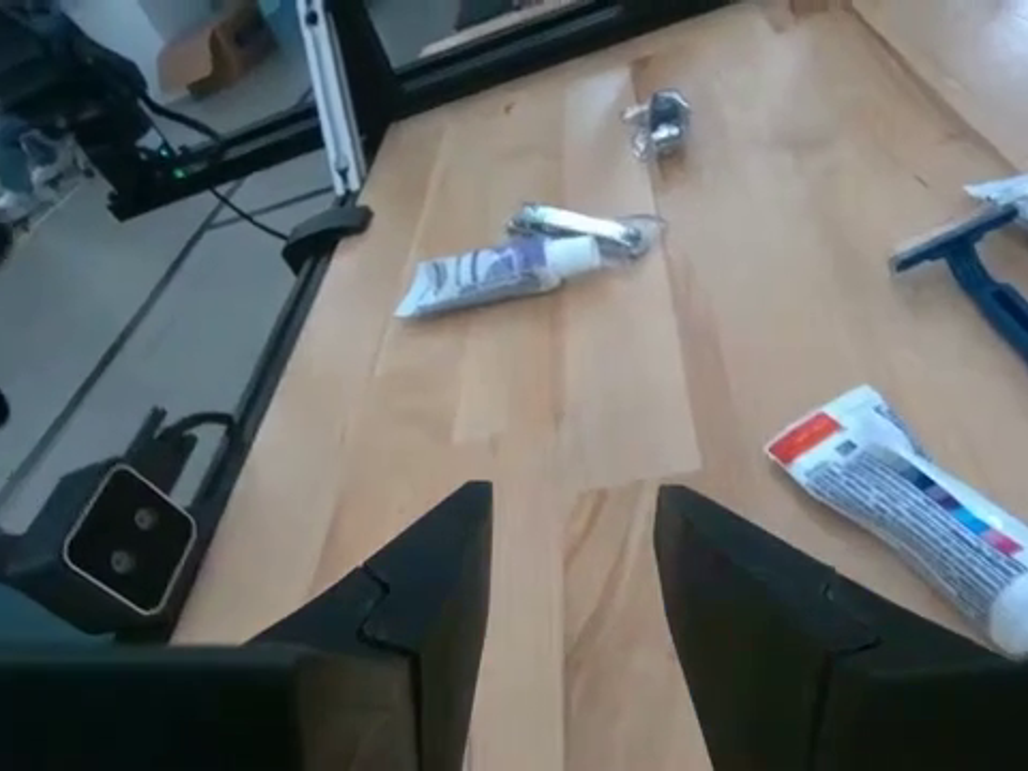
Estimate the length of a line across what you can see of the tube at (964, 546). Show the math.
Actual span ≈ 2.4 cm
Edges: (932, 585), (1000, 505)
Span in the image = √((1000 - 932)² + (585 - 505)²) = 105 px
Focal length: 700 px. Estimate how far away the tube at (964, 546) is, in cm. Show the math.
Depth = focal length · actual span / span in the image = 700 · 2.4 / 105 = 16.0 cm
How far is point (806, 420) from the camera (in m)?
0.21
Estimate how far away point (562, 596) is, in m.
0.21
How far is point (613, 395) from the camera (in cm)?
25.7
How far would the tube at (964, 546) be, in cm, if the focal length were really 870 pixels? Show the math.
Depth = focal length · actual span / span in the image = 870 · 2.4 / 105 = 19.9 cm
